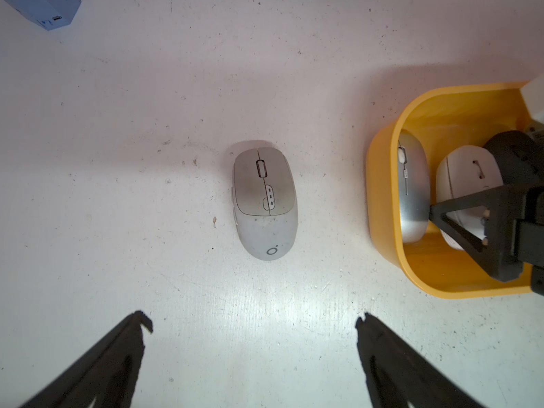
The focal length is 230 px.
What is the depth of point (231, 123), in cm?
24.7
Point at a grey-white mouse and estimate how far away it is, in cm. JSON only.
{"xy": [263, 184], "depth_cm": 21.9}
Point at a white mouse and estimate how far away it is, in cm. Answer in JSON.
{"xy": [467, 171], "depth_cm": 22.3}
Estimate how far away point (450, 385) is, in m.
0.061
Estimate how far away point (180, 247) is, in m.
0.247
